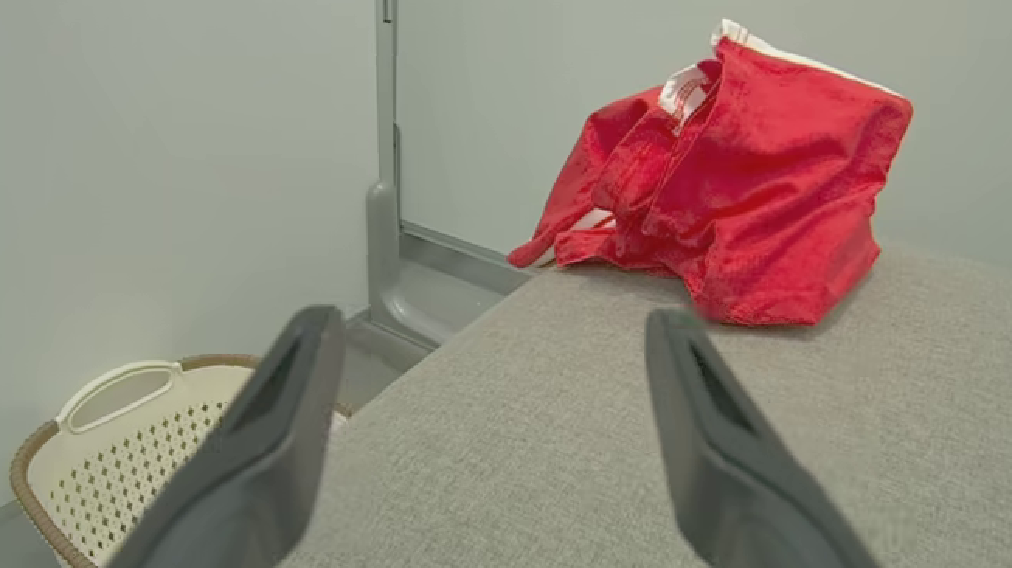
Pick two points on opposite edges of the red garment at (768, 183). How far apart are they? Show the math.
Physical size ≈ 18.7 cm
Edges: (582, 132), (872, 212)
Size in the image = √((872 − 582)² + (212 − 132)²) = 301 px
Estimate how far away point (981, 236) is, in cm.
77.3
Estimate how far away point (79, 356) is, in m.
0.661
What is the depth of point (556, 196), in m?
0.539
